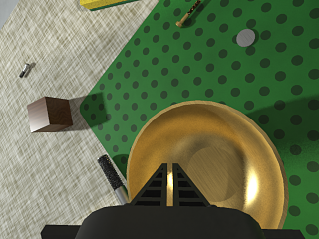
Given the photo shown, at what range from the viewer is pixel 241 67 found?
26.8 centimetres

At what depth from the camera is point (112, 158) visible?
34.5 centimetres

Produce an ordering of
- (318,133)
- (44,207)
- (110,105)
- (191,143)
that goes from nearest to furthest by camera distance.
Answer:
1. (318,133)
2. (191,143)
3. (110,105)
4. (44,207)

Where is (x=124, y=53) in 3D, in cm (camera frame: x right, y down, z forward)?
(-4.8, -9.0, 34.3)

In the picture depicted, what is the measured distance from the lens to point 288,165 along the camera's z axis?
24.2 cm

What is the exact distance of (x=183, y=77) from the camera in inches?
11.78

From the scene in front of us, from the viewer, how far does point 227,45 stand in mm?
276

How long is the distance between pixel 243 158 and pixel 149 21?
0.683ft

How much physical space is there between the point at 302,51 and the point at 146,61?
0.580 ft

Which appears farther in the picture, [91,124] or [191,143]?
[91,124]

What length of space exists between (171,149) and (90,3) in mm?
235

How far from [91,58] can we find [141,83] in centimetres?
10.2

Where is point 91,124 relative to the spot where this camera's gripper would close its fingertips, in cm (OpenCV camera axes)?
(-10.7, -2.5, 20.1)

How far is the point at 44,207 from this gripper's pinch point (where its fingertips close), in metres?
0.332

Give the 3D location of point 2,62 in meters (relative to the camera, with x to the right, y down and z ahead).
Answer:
(-0.307, -0.110, 0.486)

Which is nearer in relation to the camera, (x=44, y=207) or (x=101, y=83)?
(x=101, y=83)

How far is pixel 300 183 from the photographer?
0.237 meters

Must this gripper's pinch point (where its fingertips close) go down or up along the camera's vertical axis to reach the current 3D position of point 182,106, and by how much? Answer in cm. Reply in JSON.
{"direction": "up", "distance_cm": 4.5}

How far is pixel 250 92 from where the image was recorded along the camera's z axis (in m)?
0.262

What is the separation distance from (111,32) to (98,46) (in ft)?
0.093

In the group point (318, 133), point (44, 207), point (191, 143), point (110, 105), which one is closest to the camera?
point (318, 133)

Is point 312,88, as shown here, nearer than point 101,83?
Yes

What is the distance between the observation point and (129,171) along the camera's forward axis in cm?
26.0

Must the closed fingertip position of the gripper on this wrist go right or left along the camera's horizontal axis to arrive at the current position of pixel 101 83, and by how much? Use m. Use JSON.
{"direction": "left", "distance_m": 0.091}

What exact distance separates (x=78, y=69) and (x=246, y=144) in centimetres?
27.2

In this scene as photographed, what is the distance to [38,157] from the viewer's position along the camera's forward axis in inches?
16.65

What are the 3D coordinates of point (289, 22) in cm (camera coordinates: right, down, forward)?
(12.9, -9.7, 24.7)
